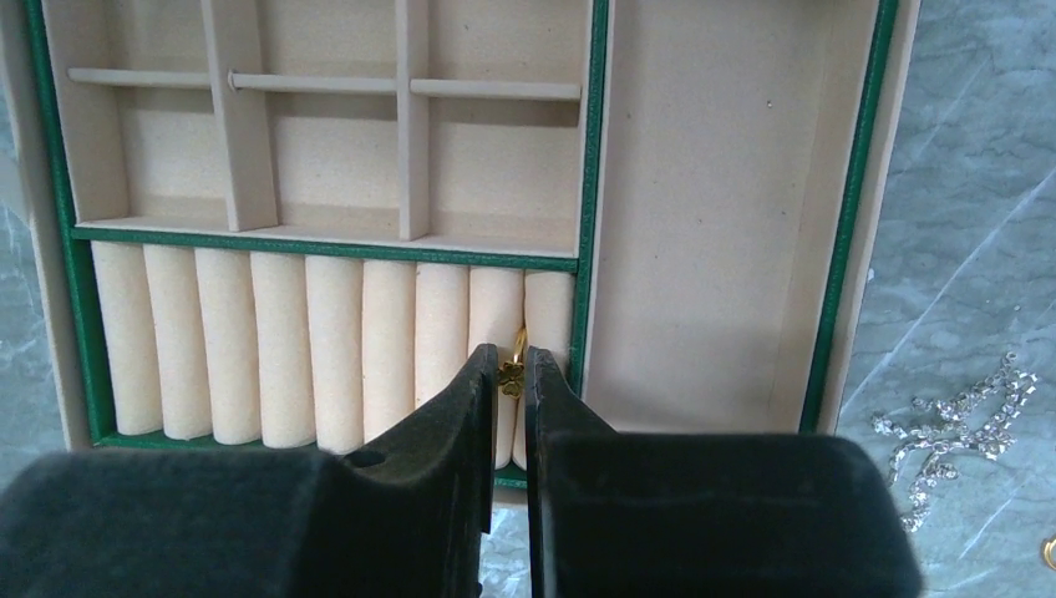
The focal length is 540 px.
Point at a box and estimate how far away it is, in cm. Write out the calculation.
Pixel: (631, 143)
Edges: (30, 224), (876, 224)
Size in the image = 876 - 30 = 846 px
Real size ≈ 22.3 cm
Distance = focal length × real size / size in the image = 540 × 22.3 / 846 = 14.2 cm
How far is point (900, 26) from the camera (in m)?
0.121
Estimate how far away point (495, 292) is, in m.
0.149
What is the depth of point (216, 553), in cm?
3.0
